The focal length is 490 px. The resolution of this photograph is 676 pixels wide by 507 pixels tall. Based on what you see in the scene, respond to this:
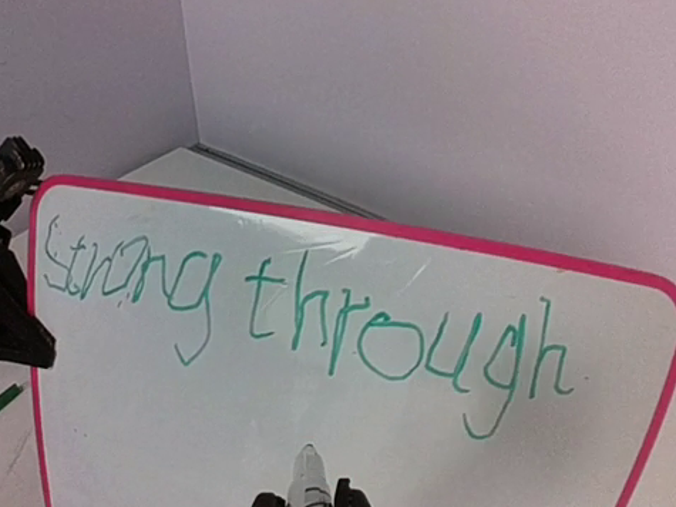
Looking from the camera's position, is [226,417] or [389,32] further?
[389,32]

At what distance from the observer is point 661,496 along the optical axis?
0.346m

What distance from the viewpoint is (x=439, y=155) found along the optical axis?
0.604 meters

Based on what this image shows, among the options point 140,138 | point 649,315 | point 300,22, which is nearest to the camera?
point 649,315

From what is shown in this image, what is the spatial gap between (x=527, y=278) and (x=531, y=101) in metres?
0.358

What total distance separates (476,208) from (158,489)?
491mm

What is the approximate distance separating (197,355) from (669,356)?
0.745 feet

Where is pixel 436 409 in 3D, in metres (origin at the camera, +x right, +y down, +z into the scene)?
(0.045, 0.070, 0.211)

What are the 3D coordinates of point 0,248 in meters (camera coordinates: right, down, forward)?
(-0.222, -0.005, 0.272)

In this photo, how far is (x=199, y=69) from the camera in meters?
0.838

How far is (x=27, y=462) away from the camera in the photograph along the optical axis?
367 millimetres

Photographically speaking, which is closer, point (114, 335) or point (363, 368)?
point (363, 368)

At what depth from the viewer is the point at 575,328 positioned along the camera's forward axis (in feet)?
0.645

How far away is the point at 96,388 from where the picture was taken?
253mm

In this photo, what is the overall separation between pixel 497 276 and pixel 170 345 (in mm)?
162

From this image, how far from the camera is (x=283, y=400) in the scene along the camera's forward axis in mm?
226

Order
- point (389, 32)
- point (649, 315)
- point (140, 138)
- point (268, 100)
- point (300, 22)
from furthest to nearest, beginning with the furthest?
1. point (140, 138)
2. point (268, 100)
3. point (300, 22)
4. point (389, 32)
5. point (649, 315)

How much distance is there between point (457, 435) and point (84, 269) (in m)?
0.211

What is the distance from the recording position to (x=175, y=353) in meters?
0.237

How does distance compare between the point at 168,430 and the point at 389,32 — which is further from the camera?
the point at 389,32

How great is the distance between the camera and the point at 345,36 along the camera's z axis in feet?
1.970

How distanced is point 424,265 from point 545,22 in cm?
36.8

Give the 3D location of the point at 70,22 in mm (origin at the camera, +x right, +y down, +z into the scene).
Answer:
(-408, -363, 624)
